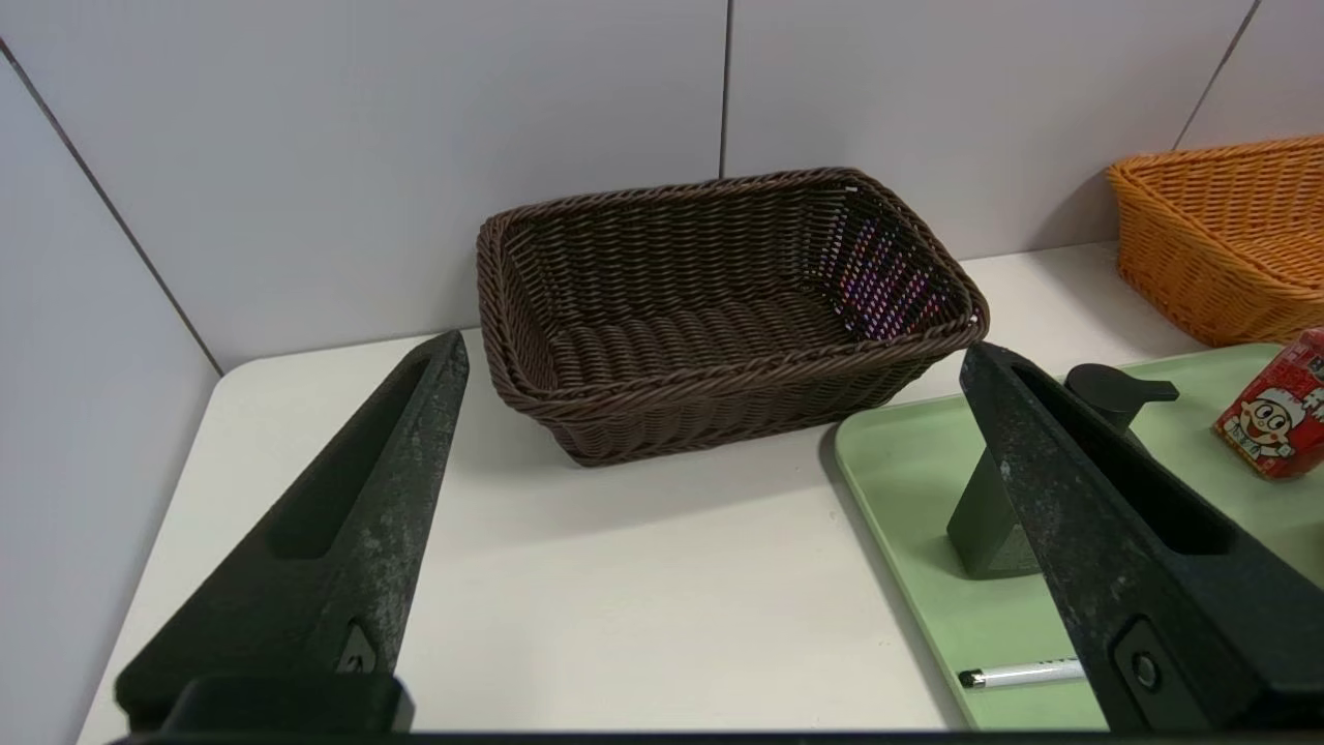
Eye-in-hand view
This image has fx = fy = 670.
range to the red snack packet @ (1270, 422): 0.407 metres
true length of the dark brown basket @ (719, 311): 0.294 metres
range to the dark brown basket @ (719, 311): 0.538 metres
